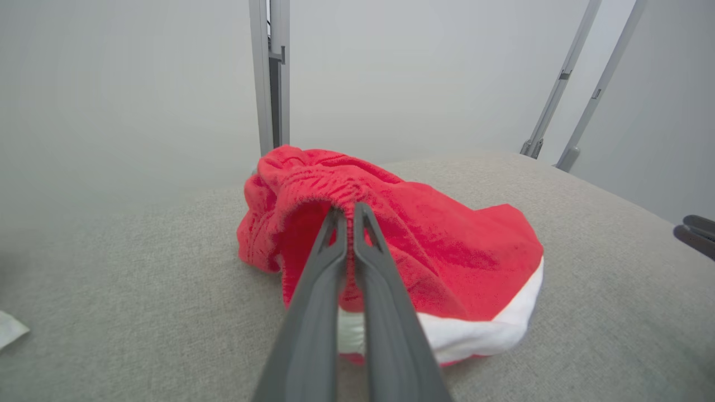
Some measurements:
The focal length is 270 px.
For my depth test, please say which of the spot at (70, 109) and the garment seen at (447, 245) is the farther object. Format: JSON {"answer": "spot at (70, 109)"}
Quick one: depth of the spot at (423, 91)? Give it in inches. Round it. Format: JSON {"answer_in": 30}
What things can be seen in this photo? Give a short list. Red and white fabric item, gripper fingers, grey surface, pale panels, metal posts
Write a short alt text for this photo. A gripper pinches the gathered edge of a red and white fabric item lying on a grey surface.
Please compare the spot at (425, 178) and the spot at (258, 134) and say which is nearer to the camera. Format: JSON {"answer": "spot at (425, 178)"}
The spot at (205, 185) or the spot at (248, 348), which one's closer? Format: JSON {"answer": "spot at (248, 348)"}
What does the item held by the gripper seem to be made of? Soft fabric
